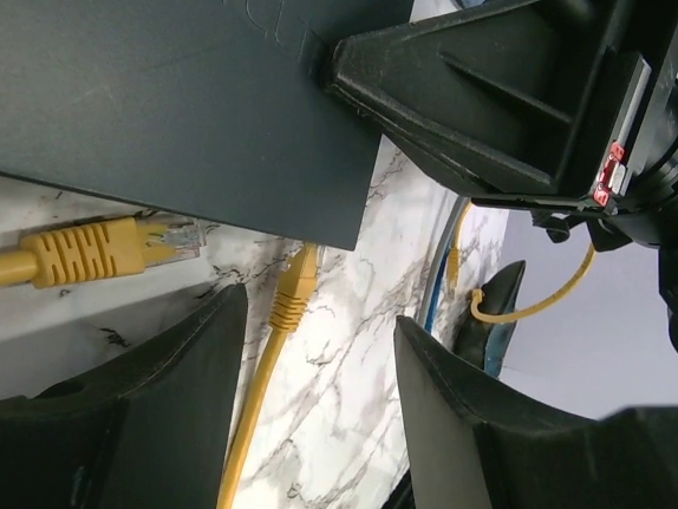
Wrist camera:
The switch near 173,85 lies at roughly 0.089 m from the camera.
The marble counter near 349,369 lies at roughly 0.258 m from the camera.
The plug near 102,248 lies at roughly 0.100 m from the camera.
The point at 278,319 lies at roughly 0.168 m from the camera.
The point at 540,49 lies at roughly 0.156 m from the camera.
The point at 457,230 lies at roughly 0.375 m from the camera.
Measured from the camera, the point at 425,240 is 0.328 m away.
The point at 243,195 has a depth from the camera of 0.114 m.
